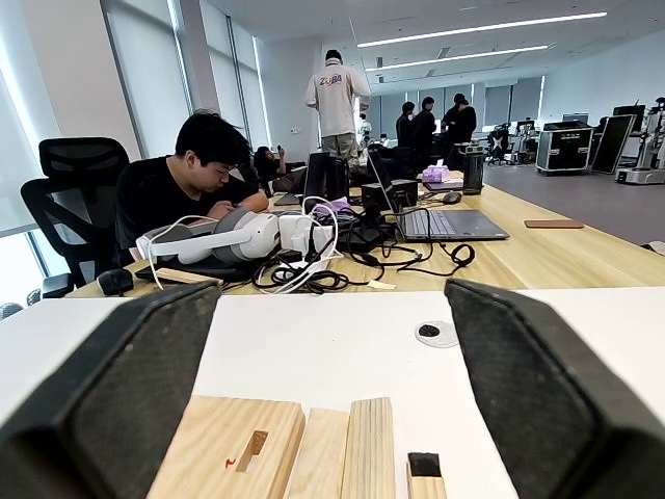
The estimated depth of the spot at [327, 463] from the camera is 23.2 cm.
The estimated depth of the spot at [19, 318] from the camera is 55.1 cm.
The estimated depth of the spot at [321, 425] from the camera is 26.3 cm.
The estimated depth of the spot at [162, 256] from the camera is 67.4 cm.
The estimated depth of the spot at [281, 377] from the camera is 35.4 cm.
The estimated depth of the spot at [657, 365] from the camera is 32.2 cm.
